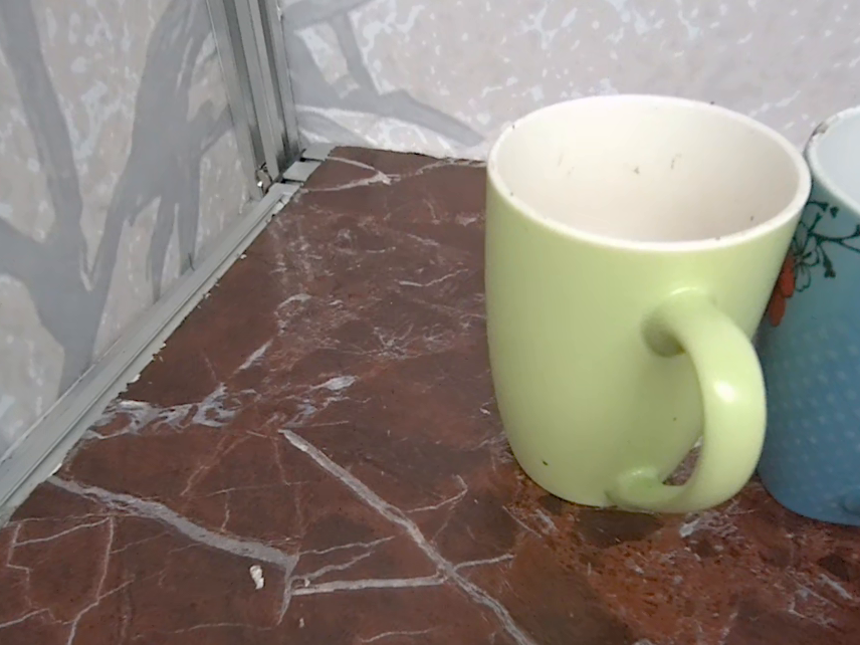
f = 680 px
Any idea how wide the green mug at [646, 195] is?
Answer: Probably around 7.1 cm.
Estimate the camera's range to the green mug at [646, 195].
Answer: The green mug at [646, 195] sits about 22.0 cm away.
